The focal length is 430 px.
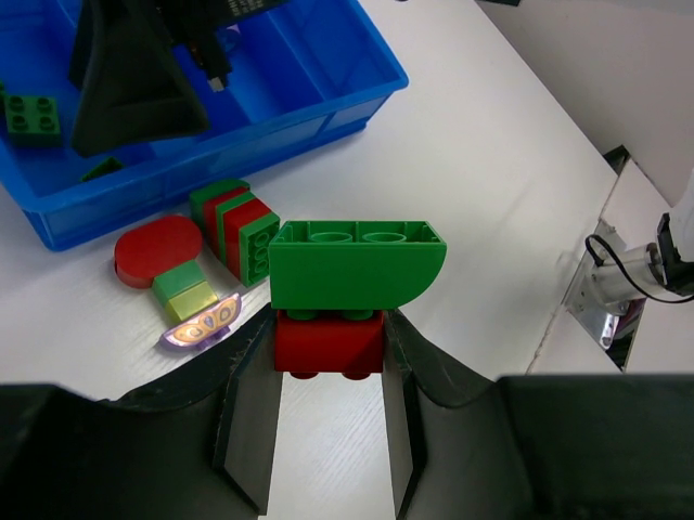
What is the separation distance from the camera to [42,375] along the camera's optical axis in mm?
279

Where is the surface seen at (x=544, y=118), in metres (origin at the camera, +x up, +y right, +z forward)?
(0.229, 0.313, 0.682)

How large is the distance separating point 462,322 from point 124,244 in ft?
1.100

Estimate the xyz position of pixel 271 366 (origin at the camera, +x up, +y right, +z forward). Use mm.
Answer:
(-30, -22, 120)

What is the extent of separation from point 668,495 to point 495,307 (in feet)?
1.600

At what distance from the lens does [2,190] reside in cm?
30.2

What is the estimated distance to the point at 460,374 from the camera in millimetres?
83

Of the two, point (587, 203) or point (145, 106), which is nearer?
point (145, 106)

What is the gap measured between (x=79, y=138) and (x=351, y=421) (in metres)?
0.290

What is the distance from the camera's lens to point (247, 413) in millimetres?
92

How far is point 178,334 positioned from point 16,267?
0.120m

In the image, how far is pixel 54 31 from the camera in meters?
0.342

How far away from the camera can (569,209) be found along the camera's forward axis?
0.627 meters

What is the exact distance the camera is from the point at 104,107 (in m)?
0.219

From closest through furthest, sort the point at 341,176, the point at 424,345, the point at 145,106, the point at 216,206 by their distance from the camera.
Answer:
the point at 424,345 < the point at 145,106 < the point at 216,206 < the point at 341,176

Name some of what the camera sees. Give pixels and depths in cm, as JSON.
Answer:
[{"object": "red brick", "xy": [328, 341], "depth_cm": 12.2}, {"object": "blue tray", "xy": [326, 103], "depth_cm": 36.1}, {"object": "green curved brick", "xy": [357, 263], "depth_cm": 11.4}, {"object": "yellow-green brick", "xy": [185, 294], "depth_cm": 31.0}]

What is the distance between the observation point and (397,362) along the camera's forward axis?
3.62 inches

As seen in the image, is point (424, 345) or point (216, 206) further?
point (216, 206)
